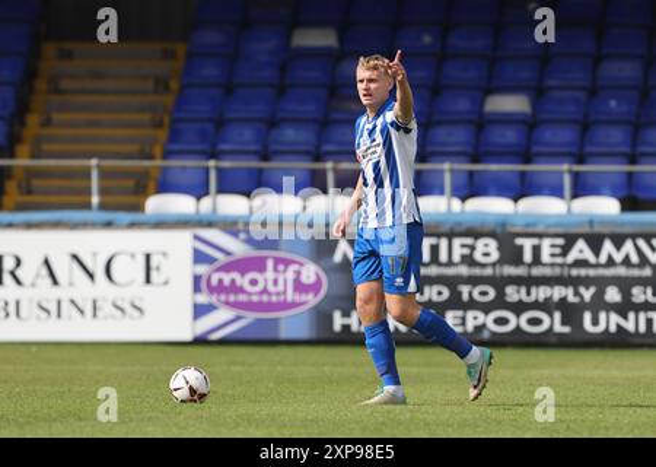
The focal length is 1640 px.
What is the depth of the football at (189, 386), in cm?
1026.6
